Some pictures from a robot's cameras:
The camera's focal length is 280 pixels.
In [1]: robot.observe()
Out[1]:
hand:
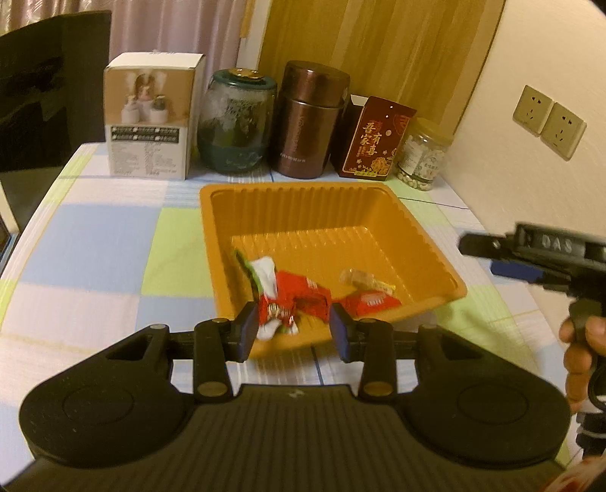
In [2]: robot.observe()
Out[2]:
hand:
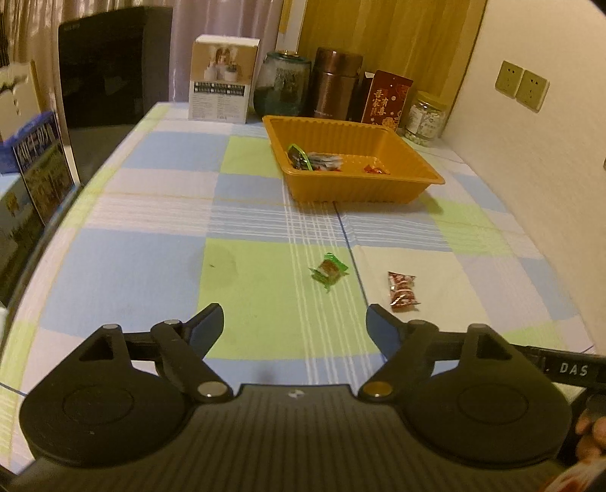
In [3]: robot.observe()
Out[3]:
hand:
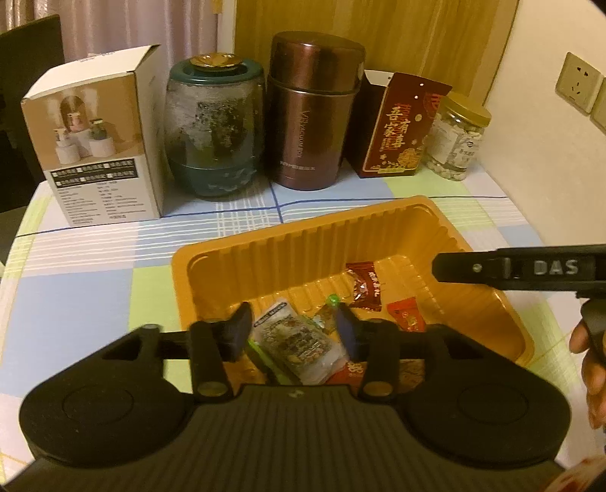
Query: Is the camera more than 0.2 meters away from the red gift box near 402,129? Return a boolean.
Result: true
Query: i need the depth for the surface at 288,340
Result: 0.215 meters
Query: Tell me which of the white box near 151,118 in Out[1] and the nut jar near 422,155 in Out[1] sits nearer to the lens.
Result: the white box
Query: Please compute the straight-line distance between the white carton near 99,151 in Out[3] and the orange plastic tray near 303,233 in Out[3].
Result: 0.223 meters
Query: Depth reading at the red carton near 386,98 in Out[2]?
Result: 0.615 meters
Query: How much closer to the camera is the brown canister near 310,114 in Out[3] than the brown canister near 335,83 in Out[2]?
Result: 0.274 meters
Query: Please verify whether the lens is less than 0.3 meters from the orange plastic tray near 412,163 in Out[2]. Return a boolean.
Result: false
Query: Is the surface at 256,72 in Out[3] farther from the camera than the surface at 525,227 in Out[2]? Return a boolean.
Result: false
